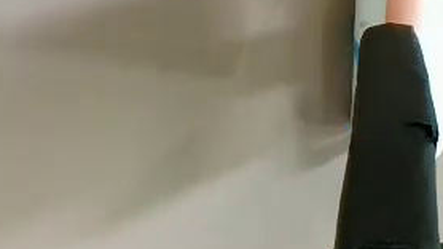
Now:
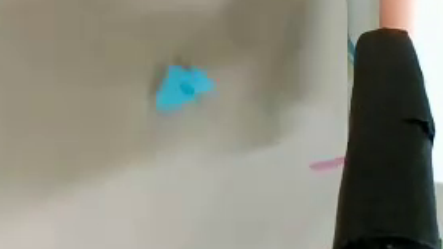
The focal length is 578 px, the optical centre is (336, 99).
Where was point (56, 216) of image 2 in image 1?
out of view
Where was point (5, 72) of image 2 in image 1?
out of view
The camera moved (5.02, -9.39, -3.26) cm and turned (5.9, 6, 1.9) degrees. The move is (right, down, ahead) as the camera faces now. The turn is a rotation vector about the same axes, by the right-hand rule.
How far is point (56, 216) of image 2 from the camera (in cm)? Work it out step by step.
Same point in image 1: out of view, so can't triangulate
Depth by eye: about 20.2 cm
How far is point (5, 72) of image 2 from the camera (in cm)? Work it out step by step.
Same point in image 1: out of view, so can't triangulate
Depth by eye: about 16.6 cm
